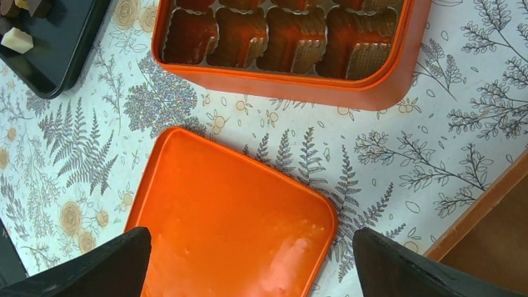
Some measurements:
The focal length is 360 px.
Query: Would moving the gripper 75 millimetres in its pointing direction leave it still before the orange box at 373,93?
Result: yep
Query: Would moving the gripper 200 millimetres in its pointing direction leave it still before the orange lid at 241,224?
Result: nope
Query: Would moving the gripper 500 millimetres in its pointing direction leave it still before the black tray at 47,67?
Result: nope
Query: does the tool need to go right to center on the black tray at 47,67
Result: nope
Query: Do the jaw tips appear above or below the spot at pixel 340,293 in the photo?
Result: above
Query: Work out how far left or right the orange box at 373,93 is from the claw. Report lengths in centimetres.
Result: right 7.0 centimetres
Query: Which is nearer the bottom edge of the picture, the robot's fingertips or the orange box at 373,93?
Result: the robot's fingertips
